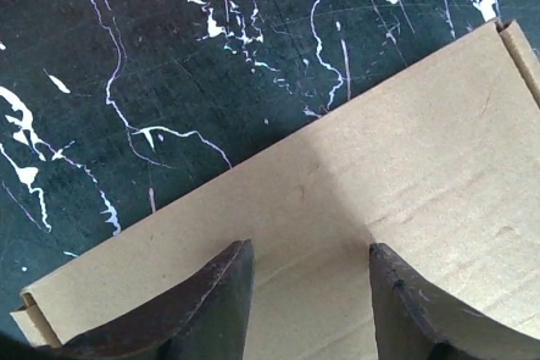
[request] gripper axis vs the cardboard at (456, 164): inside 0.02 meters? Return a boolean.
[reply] false
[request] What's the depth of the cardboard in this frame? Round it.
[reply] about 0.15 meters
